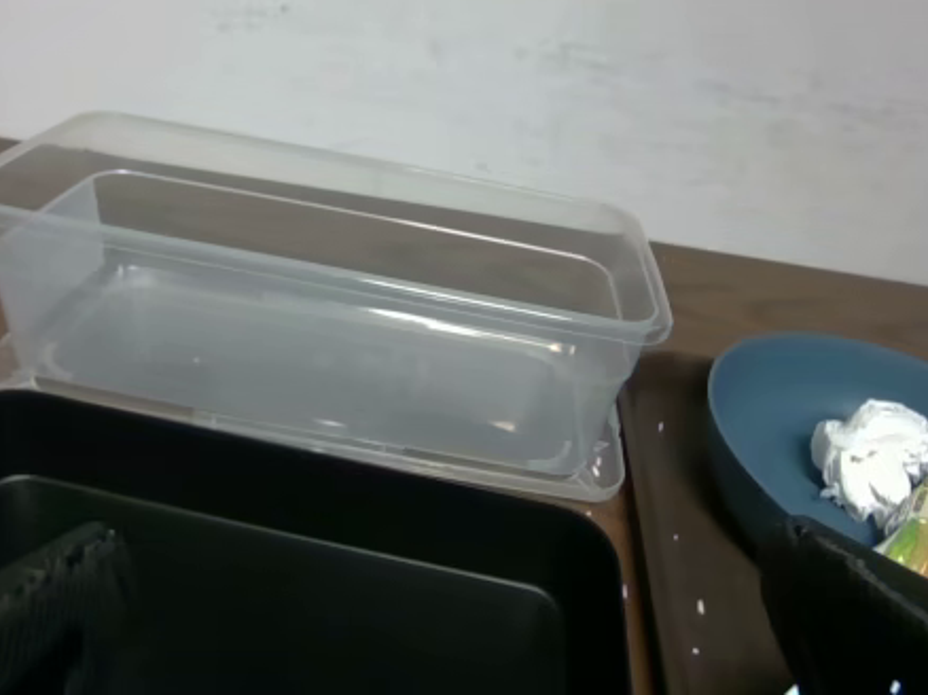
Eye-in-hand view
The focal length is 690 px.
Q: Do I correct left or right to get aligned with the black tray at <344, 577>?
A: left
Q: Left or right of the claw is the bowl at <791, 380>?
A: right
Q: Would you need to slide right to line up with the white tissue at <882, 450>? True or false?
A: True
